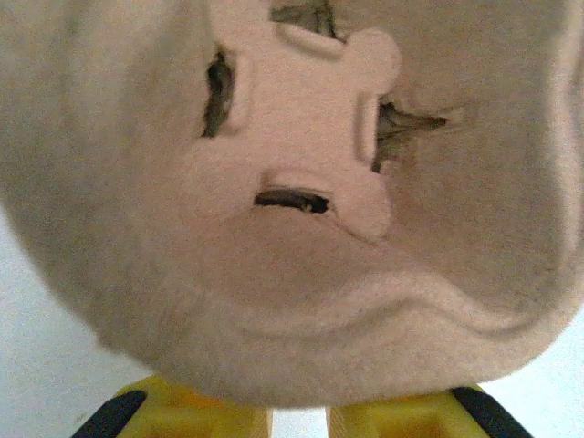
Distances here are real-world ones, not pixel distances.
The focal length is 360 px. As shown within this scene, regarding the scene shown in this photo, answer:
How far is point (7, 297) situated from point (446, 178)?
119mm

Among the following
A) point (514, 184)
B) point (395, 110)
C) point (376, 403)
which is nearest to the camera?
point (376, 403)

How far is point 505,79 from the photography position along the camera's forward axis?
8.4cm

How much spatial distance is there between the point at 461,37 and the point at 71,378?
138 mm

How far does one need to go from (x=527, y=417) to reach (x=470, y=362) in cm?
17.6

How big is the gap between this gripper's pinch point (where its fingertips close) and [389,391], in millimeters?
40

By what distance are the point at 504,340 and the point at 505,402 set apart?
0.154 metres

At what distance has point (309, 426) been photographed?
5.12 inches

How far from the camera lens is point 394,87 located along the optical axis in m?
0.102

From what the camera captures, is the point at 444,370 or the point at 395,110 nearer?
the point at 444,370

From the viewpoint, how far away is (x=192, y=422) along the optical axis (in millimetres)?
59

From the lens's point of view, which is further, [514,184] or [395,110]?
[395,110]

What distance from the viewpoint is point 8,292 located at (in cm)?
9.4

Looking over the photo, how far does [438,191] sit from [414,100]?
1.04 inches

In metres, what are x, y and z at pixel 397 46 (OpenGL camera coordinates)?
(0.030, 0.048, -0.101)

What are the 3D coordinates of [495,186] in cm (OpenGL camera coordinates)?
(4.7, 0.7, -8.4)

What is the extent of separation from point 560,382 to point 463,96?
0.203 metres

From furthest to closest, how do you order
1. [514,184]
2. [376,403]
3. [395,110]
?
[395,110], [514,184], [376,403]

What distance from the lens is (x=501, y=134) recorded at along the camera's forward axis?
0.277 feet

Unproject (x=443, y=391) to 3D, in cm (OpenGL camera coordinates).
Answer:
(2.6, -3.0, -6.2)

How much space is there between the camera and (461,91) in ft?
0.299

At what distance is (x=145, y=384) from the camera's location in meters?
0.067

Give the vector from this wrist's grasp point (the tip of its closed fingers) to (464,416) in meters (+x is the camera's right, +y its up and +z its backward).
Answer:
(0.025, 0.004, 0.038)

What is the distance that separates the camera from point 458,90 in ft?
0.300

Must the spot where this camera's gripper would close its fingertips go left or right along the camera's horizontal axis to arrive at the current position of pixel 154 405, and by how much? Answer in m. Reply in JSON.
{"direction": "left", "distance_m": 0.025}

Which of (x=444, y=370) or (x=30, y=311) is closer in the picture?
(x=444, y=370)
